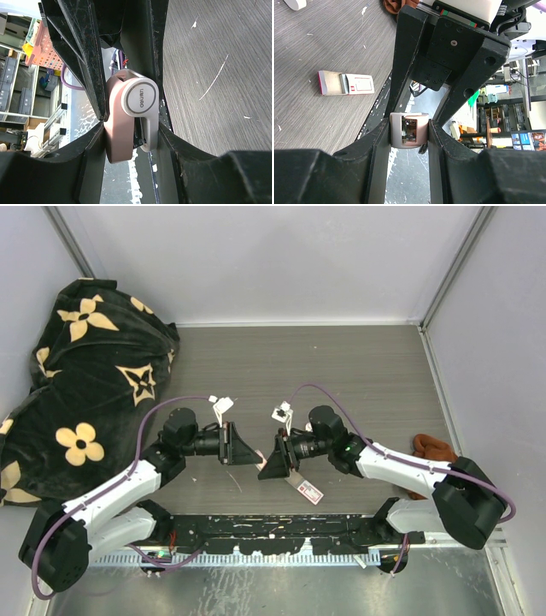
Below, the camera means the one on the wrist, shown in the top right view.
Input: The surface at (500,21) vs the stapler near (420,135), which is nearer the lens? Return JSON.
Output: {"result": "stapler near (420,135)"}
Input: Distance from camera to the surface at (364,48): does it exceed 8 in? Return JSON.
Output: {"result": true}
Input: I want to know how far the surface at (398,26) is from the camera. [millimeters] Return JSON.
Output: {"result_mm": 131}
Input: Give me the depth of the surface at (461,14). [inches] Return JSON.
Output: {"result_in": 5.0}
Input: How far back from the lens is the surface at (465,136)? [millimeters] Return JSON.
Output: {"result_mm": 3712}
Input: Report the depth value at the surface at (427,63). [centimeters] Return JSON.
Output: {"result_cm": 17.1}
